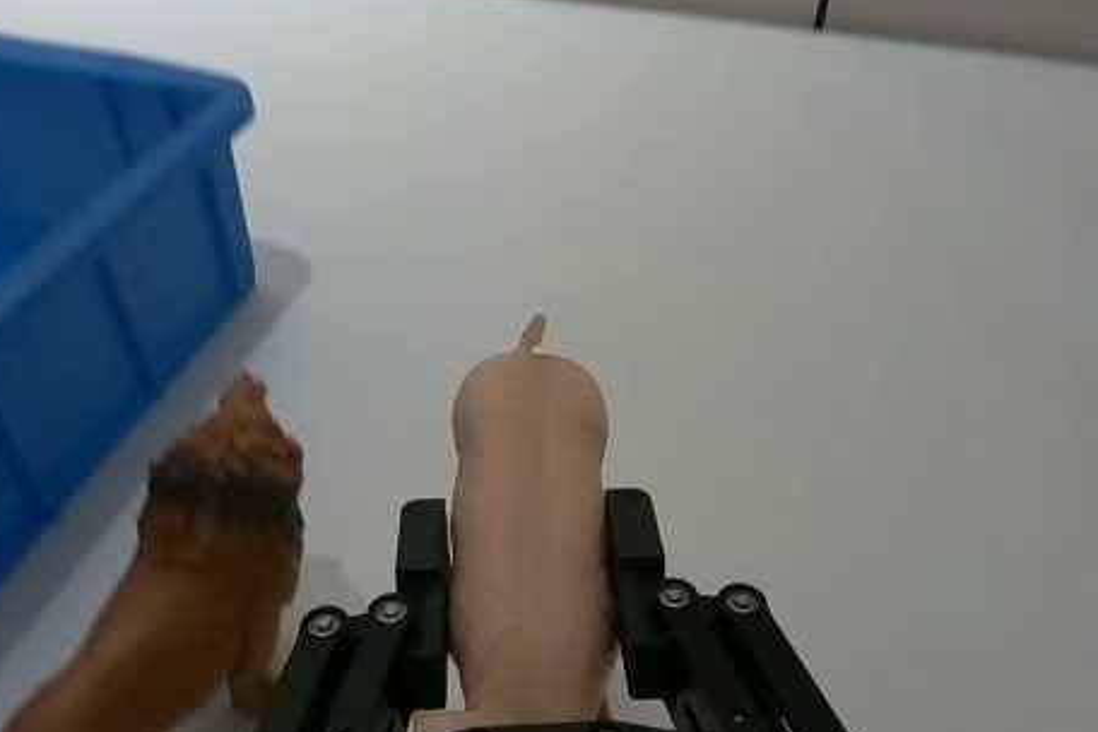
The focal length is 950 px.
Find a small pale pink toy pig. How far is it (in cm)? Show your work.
Pixel: (533, 639)
Edge pixels: (454, 524), (602, 542)
Size in pixels = sqrt((602 - 454)**2 + (542 - 524)**2) = 149 px
True size ~ 2.6 cm
Distance = focal length * true size / size in pixels = 950 * 2.6 / 149 = 16.6 cm
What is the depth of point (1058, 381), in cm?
28.3
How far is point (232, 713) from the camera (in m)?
0.209
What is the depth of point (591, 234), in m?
0.346
